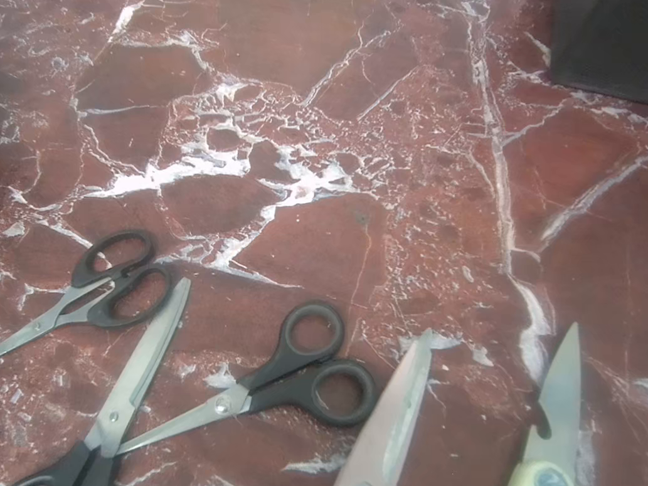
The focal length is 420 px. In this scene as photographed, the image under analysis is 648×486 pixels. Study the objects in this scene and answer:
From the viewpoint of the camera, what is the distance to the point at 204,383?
217 millimetres

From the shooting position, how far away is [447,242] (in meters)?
0.283

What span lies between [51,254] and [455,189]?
10.36 inches

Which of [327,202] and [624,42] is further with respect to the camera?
[624,42]

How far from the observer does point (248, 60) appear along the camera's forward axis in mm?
339

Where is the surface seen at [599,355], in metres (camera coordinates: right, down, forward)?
(0.146, 0.059, 0.262)

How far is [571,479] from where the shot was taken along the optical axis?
0.219 m

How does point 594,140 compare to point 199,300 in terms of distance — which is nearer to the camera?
point 199,300

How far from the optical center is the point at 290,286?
252 millimetres

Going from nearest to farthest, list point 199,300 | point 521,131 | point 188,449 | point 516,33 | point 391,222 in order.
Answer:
point 188,449
point 199,300
point 391,222
point 521,131
point 516,33

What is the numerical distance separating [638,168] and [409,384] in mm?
223

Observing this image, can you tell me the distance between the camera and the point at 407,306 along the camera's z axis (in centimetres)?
25.8

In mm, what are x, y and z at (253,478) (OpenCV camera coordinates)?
(-35, 109, 200)

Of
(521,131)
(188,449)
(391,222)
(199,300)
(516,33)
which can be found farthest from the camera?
(516,33)

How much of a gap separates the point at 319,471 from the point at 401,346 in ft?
0.256

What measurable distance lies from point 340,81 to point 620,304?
0.731ft

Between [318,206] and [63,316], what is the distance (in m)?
0.169

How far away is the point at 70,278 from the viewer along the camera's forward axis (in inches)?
9.00

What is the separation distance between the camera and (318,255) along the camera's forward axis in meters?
0.265

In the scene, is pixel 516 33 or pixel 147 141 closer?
pixel 147 141

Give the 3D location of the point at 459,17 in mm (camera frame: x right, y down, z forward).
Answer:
(106, -172, 391)

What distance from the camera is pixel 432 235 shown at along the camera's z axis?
0.284 meters

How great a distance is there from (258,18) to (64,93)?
0.552ft
